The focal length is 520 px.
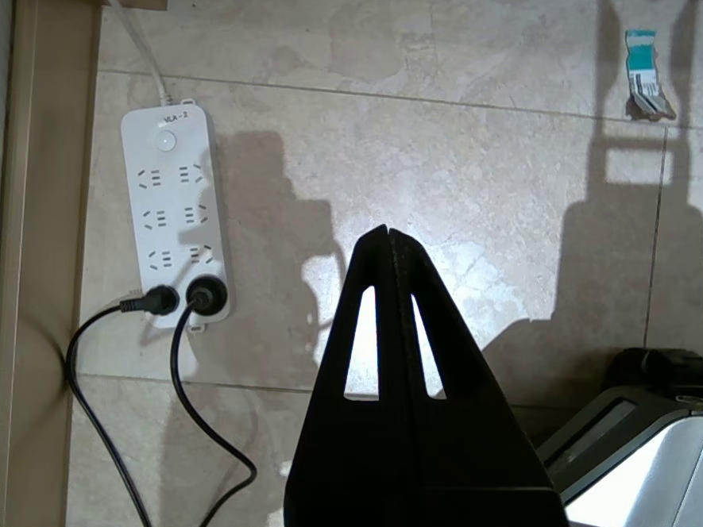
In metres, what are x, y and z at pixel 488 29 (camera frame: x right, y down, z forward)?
(0.151, -0.260, 0.579)

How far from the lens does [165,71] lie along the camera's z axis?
0.564 m

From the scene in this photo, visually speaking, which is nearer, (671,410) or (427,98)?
(671,410)

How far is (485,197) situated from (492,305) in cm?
12.2

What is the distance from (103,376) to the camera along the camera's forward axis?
1.880 feet

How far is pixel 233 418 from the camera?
582 mm

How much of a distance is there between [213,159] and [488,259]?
32.1 centimetres

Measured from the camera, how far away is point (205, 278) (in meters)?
0.526

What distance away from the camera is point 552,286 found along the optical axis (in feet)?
1.951

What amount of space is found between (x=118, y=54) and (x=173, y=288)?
26.3 cm

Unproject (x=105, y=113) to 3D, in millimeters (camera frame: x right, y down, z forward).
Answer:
(-269, -163, 560)

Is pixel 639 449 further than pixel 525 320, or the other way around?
pixel 525 320

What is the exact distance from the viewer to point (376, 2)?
1.873 feet

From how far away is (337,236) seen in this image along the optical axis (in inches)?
22.84

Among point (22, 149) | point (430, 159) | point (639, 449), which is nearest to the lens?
point (639, 449)

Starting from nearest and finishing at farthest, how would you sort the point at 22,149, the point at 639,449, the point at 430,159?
1. the point at 639,449
2. the point at 22,149
3. the point at 430,159

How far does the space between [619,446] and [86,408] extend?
52.5 cm

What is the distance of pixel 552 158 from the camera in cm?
58.9

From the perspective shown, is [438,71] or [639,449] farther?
[438,71]

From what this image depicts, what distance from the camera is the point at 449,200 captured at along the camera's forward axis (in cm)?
58.5

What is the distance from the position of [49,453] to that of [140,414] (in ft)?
0.316

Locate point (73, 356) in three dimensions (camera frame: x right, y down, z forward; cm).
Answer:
(-30.6, 10.2, 56.2)

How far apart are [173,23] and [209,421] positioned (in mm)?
441
